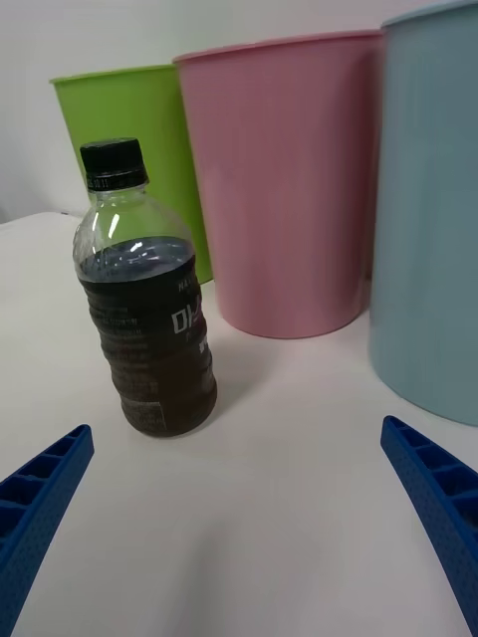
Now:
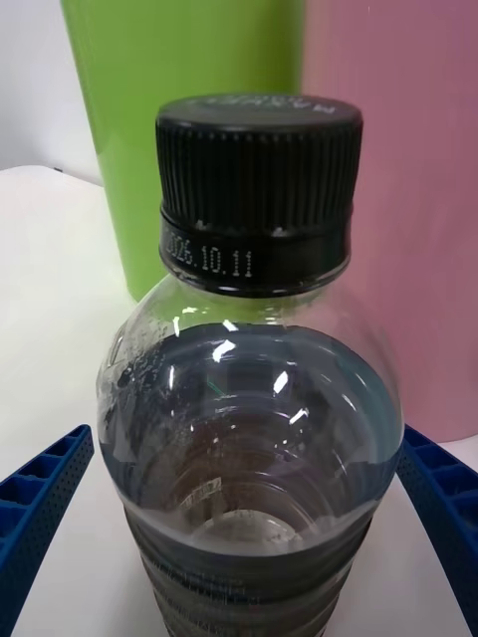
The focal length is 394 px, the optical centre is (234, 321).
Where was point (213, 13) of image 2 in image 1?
[142, 100]
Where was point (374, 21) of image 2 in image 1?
[201, 102]
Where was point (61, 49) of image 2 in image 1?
[62, 123]
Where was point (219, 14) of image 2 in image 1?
[146, 100]
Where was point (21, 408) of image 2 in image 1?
[42, 349]
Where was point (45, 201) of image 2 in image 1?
[54, 235]
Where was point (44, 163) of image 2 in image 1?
[52, 210]
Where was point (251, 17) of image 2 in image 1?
[165, 99]
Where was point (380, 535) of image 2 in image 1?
[256, 383]
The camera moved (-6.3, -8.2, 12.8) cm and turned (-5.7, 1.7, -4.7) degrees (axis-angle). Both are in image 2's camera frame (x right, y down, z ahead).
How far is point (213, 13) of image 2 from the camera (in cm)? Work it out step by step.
Same point in image 1: (142, 100)
Lens distortion: too large to triangulate
Depth by eye ≈ 19.4 cm
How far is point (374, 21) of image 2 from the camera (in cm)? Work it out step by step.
Same point in image 1: (201, 102)
Lens distortion: too large to triangulate
Depth by eye ≈ 12.7 cm
